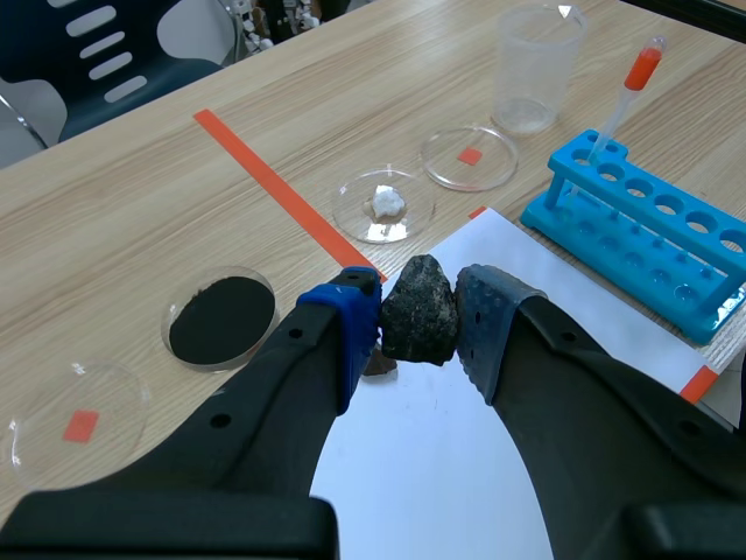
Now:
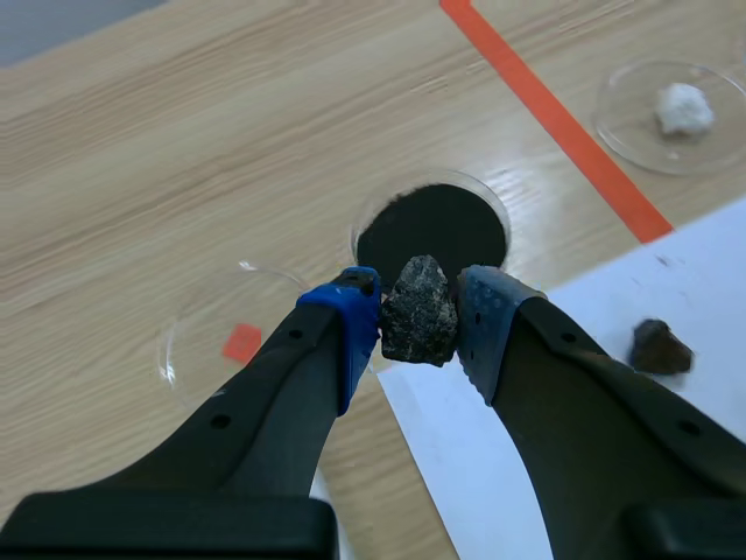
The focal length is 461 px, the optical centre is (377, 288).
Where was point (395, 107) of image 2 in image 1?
[195, 228]
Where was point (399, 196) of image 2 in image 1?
[199, 291]
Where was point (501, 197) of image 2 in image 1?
[272, 281]
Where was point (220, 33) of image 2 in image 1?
[51, 189]
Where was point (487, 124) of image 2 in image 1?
[262, 229]
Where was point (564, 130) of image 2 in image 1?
[314, 225]
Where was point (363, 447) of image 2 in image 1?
hidden
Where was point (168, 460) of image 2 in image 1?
on the gripper
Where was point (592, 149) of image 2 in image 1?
[333, 236]
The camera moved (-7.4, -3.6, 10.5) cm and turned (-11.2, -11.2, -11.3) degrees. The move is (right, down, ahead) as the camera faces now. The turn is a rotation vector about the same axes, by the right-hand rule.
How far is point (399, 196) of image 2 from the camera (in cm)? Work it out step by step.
Match in image 1: (199, 291)
Lens distortion: small
With the camera's turn undone = (199, 291) rotated by (11.2, 11.2, 11.3) degrees = (305, 177)
Disparity in x = 305 − 399 = -94 px
Pixels from centre = 305 − 377 = -72 px
Depth = (focal length × move right − pixels from centre × move ahead) / disparity = (461 × (-7.4) − (-72) × 10.5) / (-94) = (-3411.4 − (-756)) / (-94) = -2655.4 / (-94) = 28.2 cm
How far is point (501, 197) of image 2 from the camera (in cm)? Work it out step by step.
Match in image 1: (272, 281)
Lens distortion: small
With the camera's turn undone = (272, 281) rotated by (11.2, 11.2, 11.3) degrees = (374, 179)
Disparity in x = 374 − 501 = -127 px
Pixels from centre = 374 − 377 = -3 px
Depth = (focal length × move right − pixels from centre × move ahead) / disparity = (461 × (-7.4) − (-3) × 10.5) / (-127) = (-3411.4 − (-31.5)) / (-127) = -3379.9 / (-127) = 26.6 cm
